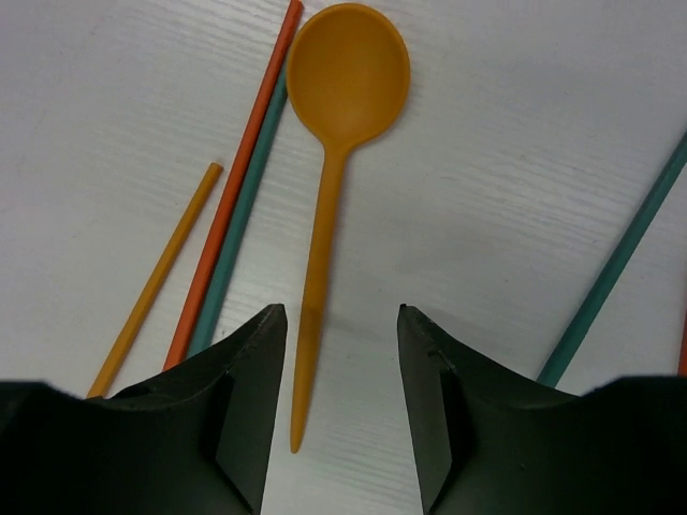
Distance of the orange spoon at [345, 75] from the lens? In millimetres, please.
141 mm.

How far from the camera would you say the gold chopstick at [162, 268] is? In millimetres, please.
173 mm.

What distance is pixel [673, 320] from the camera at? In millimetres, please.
158 mm.

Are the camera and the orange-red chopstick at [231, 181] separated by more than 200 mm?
No.

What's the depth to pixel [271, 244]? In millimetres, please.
168 mm.

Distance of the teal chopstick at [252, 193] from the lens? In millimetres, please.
162 mm.

